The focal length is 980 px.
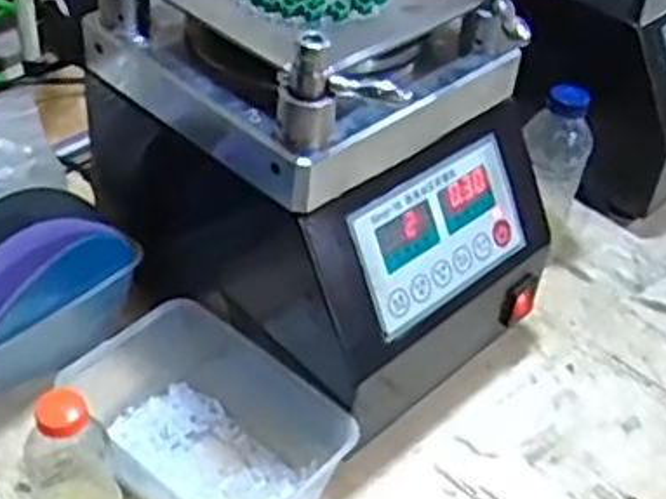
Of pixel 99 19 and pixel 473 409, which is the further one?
pixel 473 409

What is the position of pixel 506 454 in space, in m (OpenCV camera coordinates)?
(0.125, 0.148, 0.717)

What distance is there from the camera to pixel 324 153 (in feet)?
1.859

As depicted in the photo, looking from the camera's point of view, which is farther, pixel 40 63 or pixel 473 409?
pixel 40 63

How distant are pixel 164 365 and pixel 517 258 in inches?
10.61

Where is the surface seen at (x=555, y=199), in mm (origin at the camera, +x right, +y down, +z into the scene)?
(192, -44, 844)

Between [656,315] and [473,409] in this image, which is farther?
[656,315]

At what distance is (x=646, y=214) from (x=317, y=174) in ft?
1.401

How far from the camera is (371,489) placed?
0.677m

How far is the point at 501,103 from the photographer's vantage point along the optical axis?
0.694m

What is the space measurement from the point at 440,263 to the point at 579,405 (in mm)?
184

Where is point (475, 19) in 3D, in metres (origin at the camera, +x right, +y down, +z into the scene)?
(0.096, -0.155, 0.656)

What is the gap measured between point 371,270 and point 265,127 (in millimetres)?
116

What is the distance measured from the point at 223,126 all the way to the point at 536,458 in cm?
33.5

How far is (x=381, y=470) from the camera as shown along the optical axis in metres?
0.691

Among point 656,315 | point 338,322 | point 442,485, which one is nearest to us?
point 338,322

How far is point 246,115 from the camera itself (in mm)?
580

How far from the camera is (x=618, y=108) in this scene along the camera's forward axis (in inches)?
33.48

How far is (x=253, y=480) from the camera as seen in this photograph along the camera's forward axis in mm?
666

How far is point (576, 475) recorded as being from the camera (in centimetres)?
70.8

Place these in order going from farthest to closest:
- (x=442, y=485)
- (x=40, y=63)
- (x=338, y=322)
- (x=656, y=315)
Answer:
(x=40, y=63), (x=656, y=315), (x=442, y=485), (x=338, y=322)

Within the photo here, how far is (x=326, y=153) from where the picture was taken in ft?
1.864

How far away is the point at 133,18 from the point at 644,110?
446 mm
